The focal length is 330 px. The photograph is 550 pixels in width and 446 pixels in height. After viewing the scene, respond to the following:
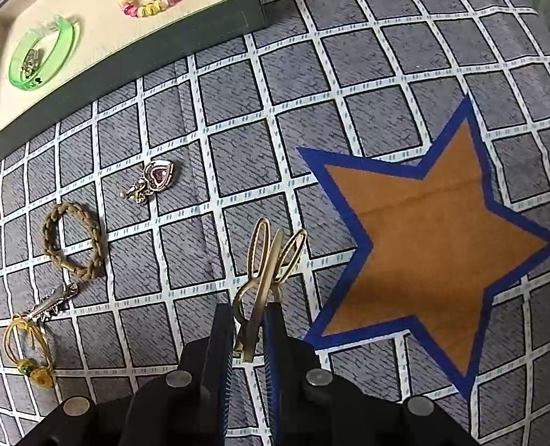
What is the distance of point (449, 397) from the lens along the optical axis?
0.14 metres

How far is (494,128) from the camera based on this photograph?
15.3cm

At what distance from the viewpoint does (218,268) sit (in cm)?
17.0

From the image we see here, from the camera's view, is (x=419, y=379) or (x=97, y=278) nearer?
(x=419, y=379)

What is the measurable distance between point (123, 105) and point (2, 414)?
301 millimetres

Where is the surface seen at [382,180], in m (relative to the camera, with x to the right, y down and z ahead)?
(0.055, -0.022, 0.161)

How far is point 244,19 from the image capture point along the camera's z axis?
16.9 cm

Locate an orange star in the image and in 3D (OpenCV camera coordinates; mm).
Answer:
(433,246), at (79, 11, 153)

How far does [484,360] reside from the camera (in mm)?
141

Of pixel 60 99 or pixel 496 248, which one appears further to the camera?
pixel 60 99

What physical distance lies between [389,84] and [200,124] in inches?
4.31

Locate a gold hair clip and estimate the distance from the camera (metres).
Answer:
(268, 265), 0.129 metres

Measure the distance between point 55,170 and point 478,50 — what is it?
0.30 meters

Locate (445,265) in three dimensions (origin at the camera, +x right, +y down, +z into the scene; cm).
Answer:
(8.6, 2.1, 15.1)

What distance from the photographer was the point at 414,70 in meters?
0.16

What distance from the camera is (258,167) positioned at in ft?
0.57

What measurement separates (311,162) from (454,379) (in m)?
0.14

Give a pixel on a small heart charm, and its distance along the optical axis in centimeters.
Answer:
(154, 179), 18.1 centimeters

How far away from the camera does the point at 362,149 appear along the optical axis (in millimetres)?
165
